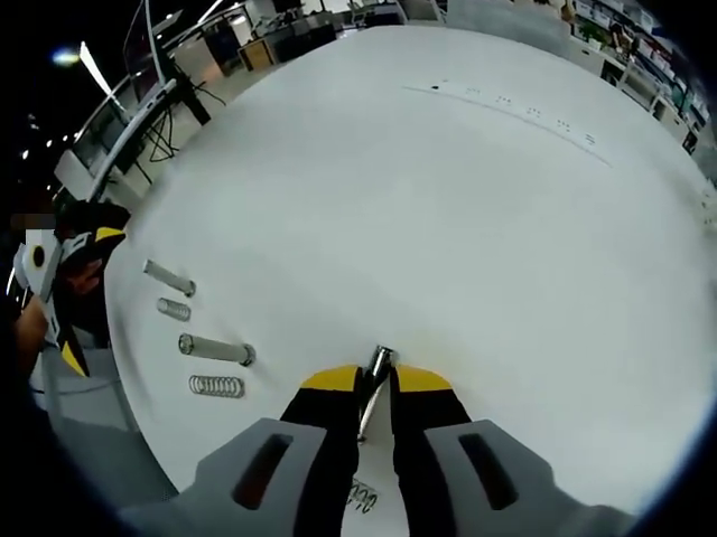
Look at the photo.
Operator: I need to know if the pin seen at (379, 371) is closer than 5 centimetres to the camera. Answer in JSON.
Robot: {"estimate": false}
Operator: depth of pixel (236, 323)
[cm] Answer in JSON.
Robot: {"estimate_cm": 15.5}
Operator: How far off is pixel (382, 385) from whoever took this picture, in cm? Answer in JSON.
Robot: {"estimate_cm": 11.7}
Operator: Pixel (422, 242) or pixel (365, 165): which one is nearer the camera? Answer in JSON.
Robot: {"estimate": "pixel (422, 242)"}
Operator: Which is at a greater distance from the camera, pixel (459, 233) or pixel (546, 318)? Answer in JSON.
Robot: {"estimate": "pixel (459, 233)"}
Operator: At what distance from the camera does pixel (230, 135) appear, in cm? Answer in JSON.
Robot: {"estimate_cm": 30.5}
